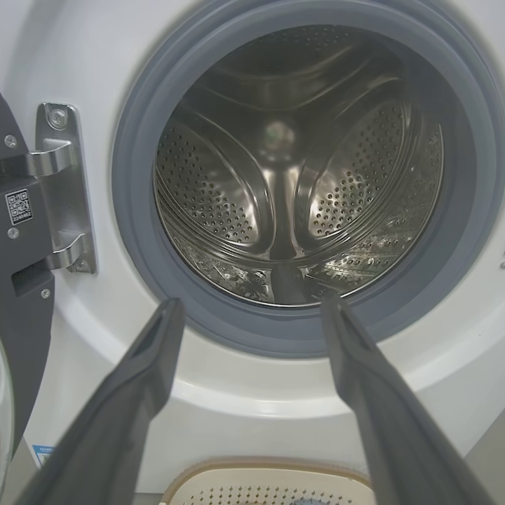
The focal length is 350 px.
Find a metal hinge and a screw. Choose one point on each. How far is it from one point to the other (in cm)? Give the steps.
Metal hinge: pixel (55, 163), depth ~ 23.6 cm
Screw: pixel (57, 114), depth ~ 23.8 cm
Offset across the image ~ 3.5 cm
Depth offset = 23.8 - 23.6 = 0.2 cm
Straight-line distance = sqrt(offset across the image**2 + depth offset**2) = sqrt(3.5**2 + 0.2**2) = 3.5 cm
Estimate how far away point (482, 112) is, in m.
0.250
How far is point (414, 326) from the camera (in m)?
0.362
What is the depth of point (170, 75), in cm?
23.2
